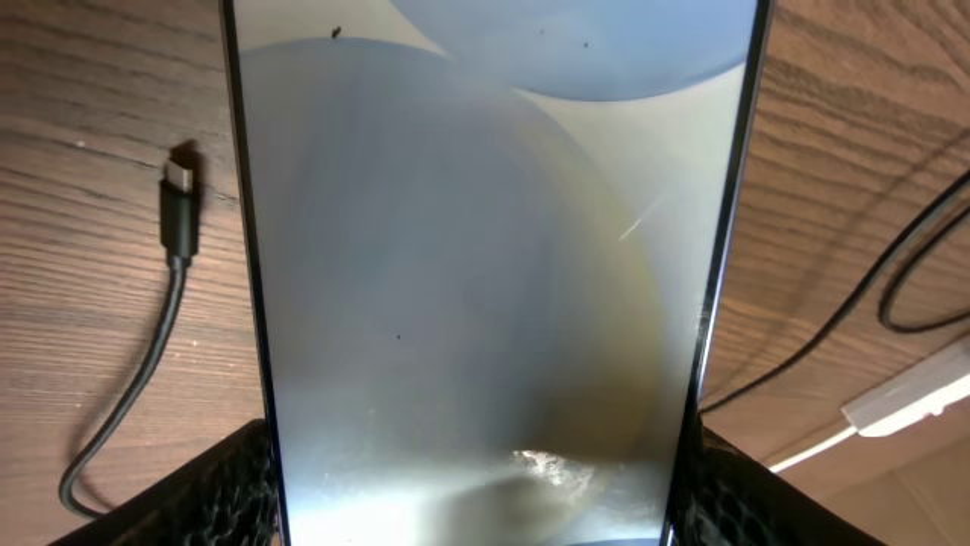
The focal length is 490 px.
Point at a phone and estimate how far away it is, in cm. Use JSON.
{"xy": [485, 273], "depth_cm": 7.5}
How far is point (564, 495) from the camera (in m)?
0.088
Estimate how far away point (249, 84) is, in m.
0.064
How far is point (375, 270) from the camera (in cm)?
7.3
